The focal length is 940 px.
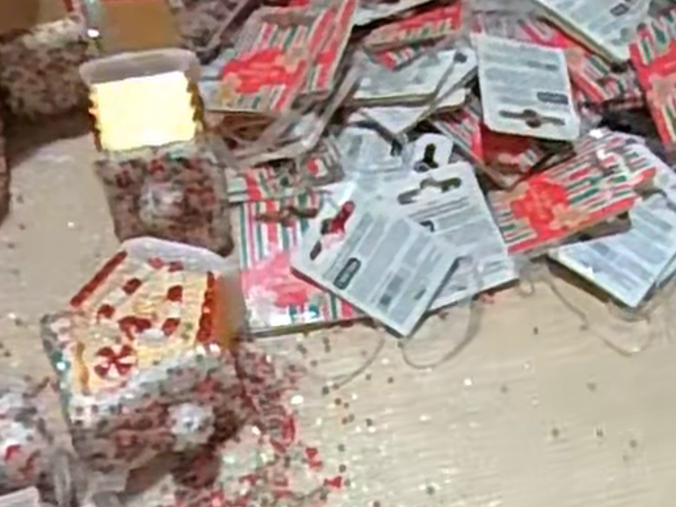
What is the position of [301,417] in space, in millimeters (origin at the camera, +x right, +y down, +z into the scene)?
(-13, 64, 368)

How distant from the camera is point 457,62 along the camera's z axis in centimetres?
43.8

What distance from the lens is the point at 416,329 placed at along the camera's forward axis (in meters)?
0.392

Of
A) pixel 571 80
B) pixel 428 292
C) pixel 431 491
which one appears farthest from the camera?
pixel 571 80

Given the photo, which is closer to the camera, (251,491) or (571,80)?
(251,491)

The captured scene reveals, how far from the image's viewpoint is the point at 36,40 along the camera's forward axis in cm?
44.3

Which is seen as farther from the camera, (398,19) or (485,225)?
(398,19)

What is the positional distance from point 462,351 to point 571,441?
59 millimetres

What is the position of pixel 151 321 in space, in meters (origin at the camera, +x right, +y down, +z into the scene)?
(-0.066, 0.025, 0.351)

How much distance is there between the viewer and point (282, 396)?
14.74 inches

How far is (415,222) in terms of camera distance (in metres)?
0.401

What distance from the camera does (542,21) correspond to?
465 mm

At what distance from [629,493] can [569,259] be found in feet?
0.353

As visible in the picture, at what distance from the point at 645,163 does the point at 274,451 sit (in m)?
0.207

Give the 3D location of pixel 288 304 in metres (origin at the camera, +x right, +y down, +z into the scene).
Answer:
(-0.020, 0.021, 0.398)

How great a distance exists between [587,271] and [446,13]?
0.479ft

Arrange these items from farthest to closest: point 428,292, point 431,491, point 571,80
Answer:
point 571,80, point 428,292, point 431,491

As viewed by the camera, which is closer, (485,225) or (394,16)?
(485,225)

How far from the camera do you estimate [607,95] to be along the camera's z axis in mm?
435

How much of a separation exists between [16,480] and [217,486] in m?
0.070

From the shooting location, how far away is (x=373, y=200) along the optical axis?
0.404 meters

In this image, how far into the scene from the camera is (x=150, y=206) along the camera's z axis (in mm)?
390

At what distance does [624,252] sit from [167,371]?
7.80 inches
